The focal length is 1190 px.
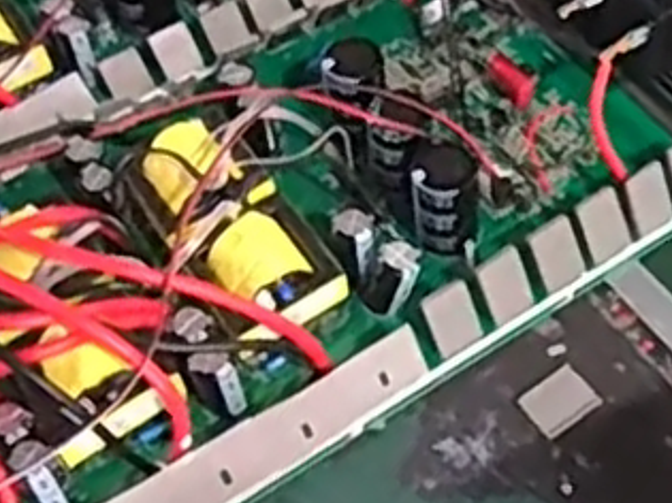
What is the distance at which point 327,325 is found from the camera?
0.45m

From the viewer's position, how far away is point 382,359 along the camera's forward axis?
0.42 m

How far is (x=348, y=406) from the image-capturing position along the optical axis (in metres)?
0.42

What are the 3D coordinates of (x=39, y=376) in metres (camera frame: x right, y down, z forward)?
(-0.097, 0.040, 0.403)

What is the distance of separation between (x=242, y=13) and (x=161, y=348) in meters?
0.19

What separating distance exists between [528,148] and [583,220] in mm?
54

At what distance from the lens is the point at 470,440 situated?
0.42 metres

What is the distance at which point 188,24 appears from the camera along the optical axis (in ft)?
1.81

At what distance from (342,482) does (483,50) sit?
20.6 centimetres

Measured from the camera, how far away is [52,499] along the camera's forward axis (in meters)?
0.40

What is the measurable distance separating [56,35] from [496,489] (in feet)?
0.88

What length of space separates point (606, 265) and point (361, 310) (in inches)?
3.71

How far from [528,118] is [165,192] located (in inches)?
5.96

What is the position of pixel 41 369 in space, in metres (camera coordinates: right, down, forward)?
(-0.096, 0.038, 0.404)

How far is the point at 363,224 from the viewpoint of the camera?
43.3 centimetres

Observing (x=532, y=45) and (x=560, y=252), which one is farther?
(x=532, y=45)

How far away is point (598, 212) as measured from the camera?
44.2cm

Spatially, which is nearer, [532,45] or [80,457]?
[80,457]

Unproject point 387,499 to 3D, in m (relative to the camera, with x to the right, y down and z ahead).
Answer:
(0.018, 0.083, 0.410)

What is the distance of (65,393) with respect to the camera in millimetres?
406
